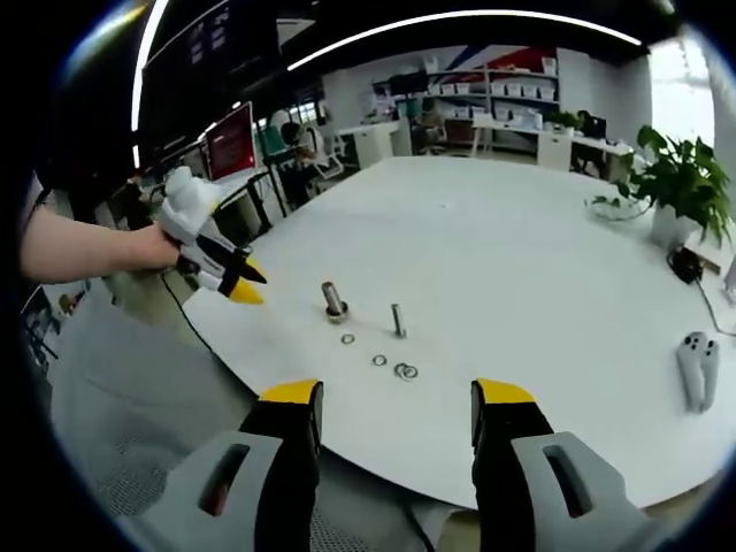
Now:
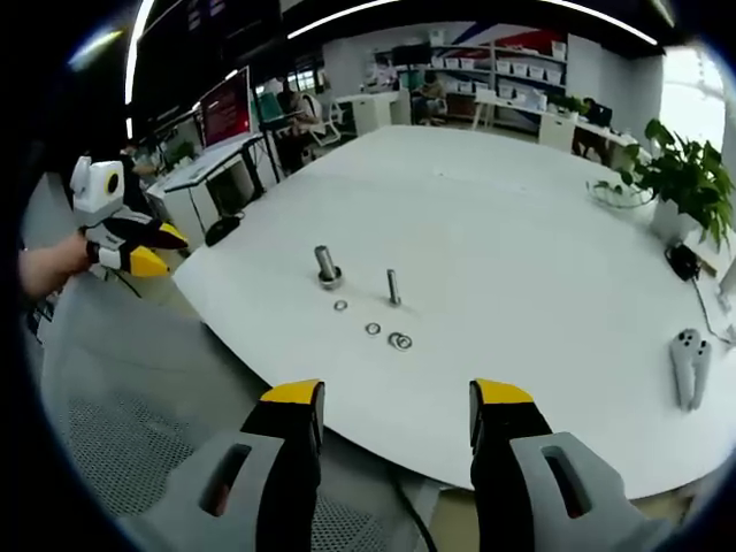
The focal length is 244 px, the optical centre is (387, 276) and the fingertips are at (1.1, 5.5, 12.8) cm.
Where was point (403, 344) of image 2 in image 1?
[409, 374]
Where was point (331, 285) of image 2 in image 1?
[338, 320]
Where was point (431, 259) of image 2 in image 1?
[435, 290]
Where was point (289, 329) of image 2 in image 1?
[298, 362]
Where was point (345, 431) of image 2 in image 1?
[351, 458]
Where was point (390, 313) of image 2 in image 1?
[396, 345]
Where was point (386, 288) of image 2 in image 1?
[392, 321]
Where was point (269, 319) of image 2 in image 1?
[278, 352]
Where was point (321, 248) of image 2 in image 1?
[327, 285]
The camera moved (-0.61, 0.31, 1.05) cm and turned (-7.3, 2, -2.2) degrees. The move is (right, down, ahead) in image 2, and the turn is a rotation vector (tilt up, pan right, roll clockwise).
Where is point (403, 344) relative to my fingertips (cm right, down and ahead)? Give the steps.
Same point in image 1: (409, 374)
Lens distortion: small
Without the rotation = (409, 374) rotated by (7.3, -2, 2.2) degrees = (397, 340)
Parallax in x = 397 - 403 = -6 px, too small to triangulate
Depth ≈ 27.8 cm
Right of the camera ≈ 1.9 cm
Down from the camera ≈ 8.0 cm
Offset = (right, down, depth) - fingertips = (1.9, 8.0, 27.8) - (1.1, 5.5, 12.8) = (0.8, 2.5, 15.0) cm
Between the fingers? no
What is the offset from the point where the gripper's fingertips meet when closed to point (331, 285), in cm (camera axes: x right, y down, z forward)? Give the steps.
Same point in image 1: (338, 320)
Lens distortion: small
Without the rotation = (338, 320) rotated by (7.3, -2, 2.2) degrees = (329, 287)
Parallax in x = 329 - 331 = -2 px, too small to triangulate
Depth ≈ 34.8 cm
Right of the camera = (x - centre x) × depth / focal length = (331 - 387) × 34.8 / 244 = -8.0 cm
Down from the camera = (y - centre y) × depth / focal length = (285 - 276) × 34.8 / 244 = 1.3 cm
Offset = (right, down, depth) - fingertips = (-8.0, 1.3, 34.8) - (1.1, 5.5, 12.8) = (-9.1, -4.2, 22.0) cm
Between the fingers? no
